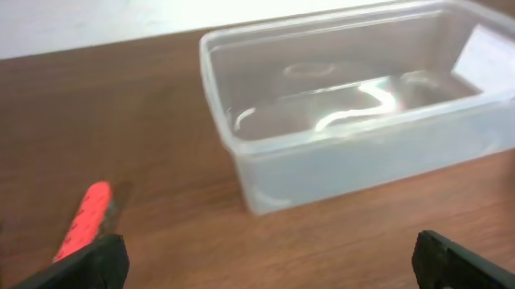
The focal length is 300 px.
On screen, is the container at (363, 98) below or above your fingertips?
The container at (363, 98) appears above the fingertips in the image.
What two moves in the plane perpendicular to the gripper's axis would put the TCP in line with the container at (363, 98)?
Go 117 millimeters right and 50 millimeters down.
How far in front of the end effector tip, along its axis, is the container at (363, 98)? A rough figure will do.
Something like 307 millimeters.
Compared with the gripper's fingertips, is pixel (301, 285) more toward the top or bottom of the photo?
Pixel (301, 285) is nearer the bottom of the photo than the gripper's fingertips.
